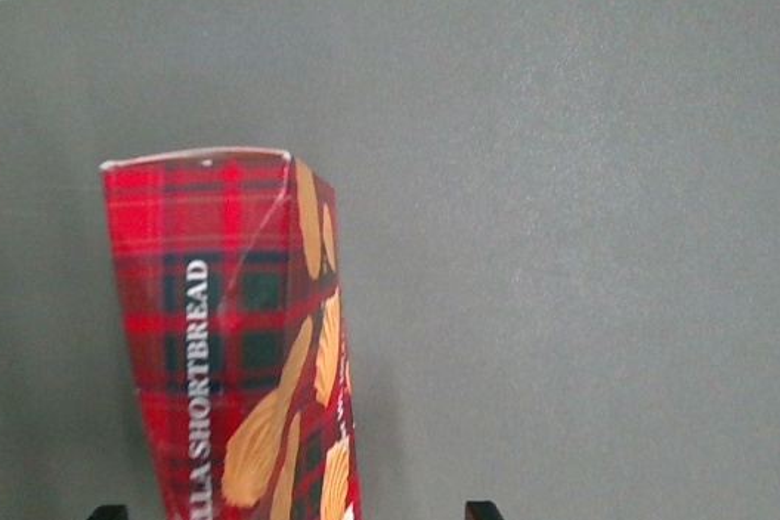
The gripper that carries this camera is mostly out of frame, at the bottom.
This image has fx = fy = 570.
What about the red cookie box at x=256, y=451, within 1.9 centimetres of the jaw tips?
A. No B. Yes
A.

